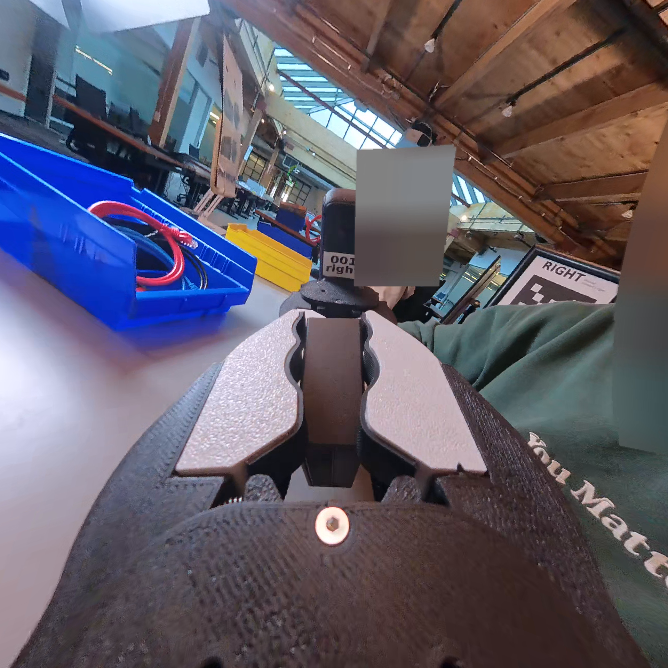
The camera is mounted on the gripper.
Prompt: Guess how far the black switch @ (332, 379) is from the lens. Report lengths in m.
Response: 0.106 metres

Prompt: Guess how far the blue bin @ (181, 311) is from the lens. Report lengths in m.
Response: 0.336 metres

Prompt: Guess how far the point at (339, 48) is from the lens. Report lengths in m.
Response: 3.970 metres

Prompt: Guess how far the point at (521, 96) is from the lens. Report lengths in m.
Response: 3.393 metres

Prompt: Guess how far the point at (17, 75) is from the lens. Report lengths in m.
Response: 4.052 metres

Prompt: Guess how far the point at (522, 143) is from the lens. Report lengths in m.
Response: 3.852 metres

